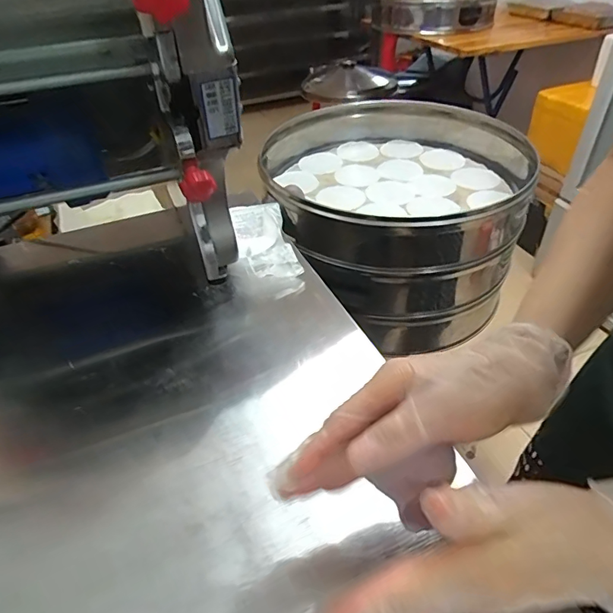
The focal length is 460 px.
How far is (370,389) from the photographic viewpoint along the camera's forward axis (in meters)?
0.274

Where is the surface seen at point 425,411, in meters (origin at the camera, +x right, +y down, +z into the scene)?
(0.063, 0.056, 0.247)

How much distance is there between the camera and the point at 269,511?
348 millimetres

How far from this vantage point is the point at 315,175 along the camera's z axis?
984 millimetres

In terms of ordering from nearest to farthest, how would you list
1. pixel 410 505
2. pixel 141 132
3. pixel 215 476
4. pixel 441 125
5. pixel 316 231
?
pixel 410 505, pixel 215 476, pixel 141 132, pixel 316 231, pixel 441 125

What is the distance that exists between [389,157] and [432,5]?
113.3 cm

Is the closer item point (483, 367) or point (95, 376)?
point (483, 367)

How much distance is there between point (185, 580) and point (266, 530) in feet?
0.205

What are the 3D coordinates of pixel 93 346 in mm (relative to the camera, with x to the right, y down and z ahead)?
(-325, 60, 706)

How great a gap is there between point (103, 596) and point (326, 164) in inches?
35.47

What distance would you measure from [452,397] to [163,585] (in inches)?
9.22

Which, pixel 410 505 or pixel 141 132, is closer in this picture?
pixel 410 505

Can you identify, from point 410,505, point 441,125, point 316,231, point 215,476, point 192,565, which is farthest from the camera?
point 441,125

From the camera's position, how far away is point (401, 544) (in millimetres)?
326

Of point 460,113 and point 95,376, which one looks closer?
point 95,376

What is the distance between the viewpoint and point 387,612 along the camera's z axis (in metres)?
0.223

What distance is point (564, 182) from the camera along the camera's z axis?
1.512 metres

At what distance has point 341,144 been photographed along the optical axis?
43.08 inches

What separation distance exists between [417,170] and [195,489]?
2.721ft

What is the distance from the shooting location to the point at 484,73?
6.297 ft

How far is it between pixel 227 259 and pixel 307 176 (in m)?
0.496

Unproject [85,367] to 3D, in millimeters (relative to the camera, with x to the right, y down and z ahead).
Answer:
(-320, 89, 671)

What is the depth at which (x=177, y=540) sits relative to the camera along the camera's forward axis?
1.094 feet
